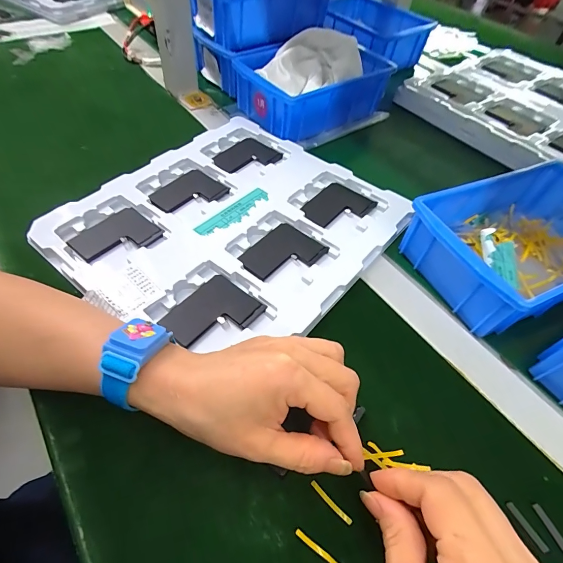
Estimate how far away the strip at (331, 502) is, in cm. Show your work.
Endpoints: (311, 482), (351, 524)
Real size ≈ 3.9 cm
Size in pixels = √((351 - 311)² + (524 - 482)²) = 58 px
Focal length ≈ 340 px
Distance from the camera = focal length · real size / size in pixels = 340 · 3.9 / 58 = 22.9 cm
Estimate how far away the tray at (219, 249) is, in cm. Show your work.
Endpoints: (28, 242), (410, 202)
Real size ≈ 41.1 cm
Size in pixels = √((410 - 28)² + (242 - 202)²) = 384 px
Distance from the camera = focal length · real size / size in pixels = 340 · 41.1 / 384 = 36.4 cm
